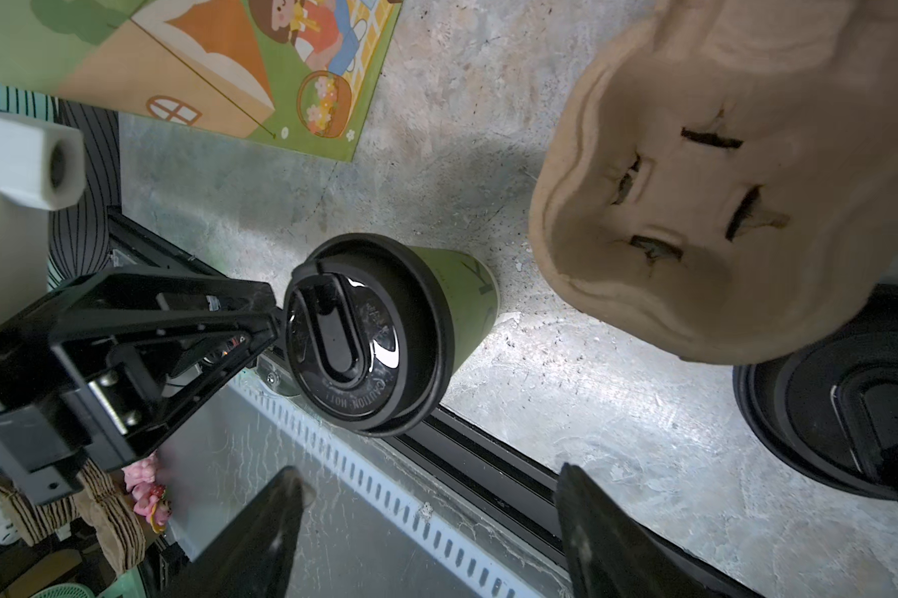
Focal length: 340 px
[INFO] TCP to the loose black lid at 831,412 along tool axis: 0.046 m
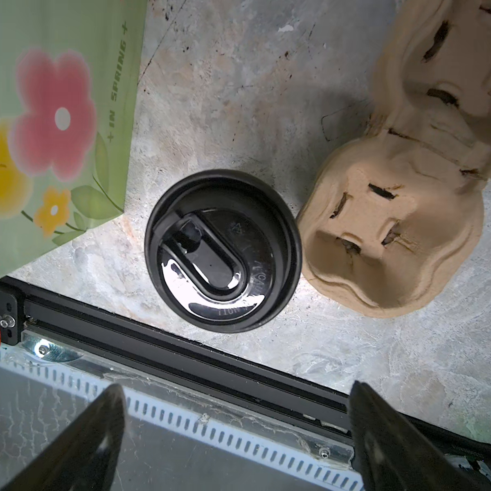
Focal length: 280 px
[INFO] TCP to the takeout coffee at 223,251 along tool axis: 0.060 m
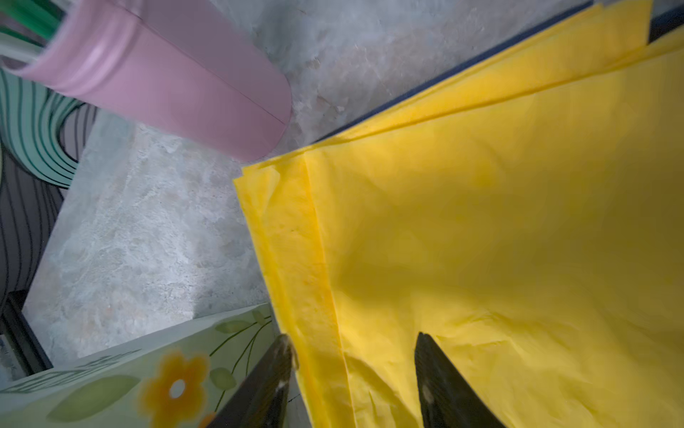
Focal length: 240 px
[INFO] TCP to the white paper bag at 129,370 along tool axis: 0.019 m
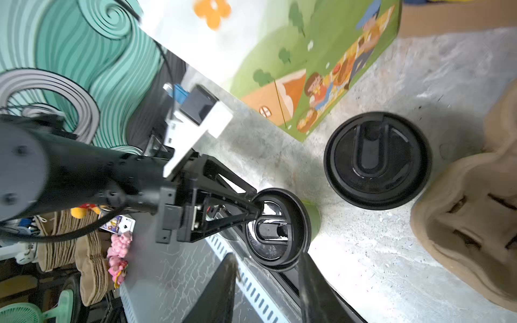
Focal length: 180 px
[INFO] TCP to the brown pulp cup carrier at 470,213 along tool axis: 0.080 m
